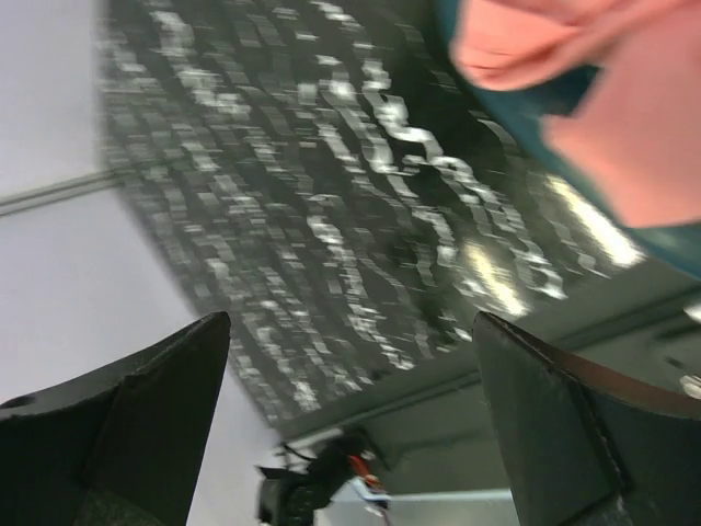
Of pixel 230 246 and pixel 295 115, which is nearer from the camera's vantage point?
pixel 295 115

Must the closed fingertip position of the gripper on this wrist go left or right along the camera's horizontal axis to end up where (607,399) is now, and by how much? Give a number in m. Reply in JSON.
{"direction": "right", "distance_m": 0.047}

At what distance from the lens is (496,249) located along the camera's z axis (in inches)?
13.68

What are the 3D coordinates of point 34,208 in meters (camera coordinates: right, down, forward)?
(-0.687, -0.126, 0.909)

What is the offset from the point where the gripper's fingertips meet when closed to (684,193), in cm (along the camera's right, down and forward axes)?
(13.2, -4.9, 1.8)

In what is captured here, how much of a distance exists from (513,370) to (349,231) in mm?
356

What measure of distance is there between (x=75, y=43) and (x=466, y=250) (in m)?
0.727

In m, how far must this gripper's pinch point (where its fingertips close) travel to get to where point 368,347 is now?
0.385

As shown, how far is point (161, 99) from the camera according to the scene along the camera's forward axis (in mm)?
628

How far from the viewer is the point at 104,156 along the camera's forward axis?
90.2 centimetres

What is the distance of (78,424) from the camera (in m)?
0.069

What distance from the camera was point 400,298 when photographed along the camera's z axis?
1.477ft

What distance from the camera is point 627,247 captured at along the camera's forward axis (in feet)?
0.918

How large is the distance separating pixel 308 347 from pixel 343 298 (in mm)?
147

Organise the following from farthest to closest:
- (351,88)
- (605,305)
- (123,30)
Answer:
(123,30) > (351,88) > (605,305)

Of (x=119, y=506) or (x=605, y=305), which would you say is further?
(x=605, y=305)

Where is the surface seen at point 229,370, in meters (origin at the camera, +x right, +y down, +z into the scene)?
(-0.266, 0.219, 0.907)

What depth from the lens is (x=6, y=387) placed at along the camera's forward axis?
763 millimetres

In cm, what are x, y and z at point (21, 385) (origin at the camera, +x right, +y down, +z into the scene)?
(-60.9, 21.4, 77.4)

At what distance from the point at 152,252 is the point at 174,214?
0.248 metres

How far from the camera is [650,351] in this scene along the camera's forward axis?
29.5 cm

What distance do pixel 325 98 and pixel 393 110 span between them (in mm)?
81

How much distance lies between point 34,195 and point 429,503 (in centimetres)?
97.8

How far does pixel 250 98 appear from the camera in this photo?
48.5 cm

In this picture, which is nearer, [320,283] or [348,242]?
[348,242]

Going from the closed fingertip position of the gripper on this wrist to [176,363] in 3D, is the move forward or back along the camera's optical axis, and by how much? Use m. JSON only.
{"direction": "back", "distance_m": 0.042}

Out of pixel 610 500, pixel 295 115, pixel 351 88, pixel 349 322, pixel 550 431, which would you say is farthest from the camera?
pixel 349 322
